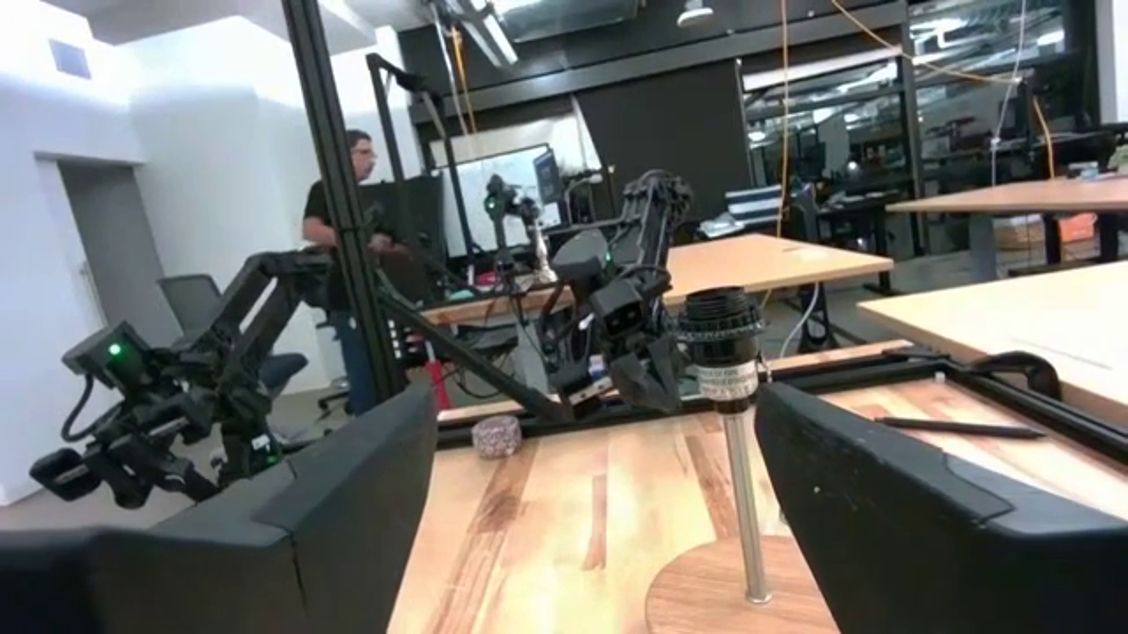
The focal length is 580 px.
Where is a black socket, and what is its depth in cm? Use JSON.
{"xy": [723, 323], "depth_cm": 30.0}
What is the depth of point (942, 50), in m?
3.898
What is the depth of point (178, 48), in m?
4.015
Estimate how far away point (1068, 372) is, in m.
0.626
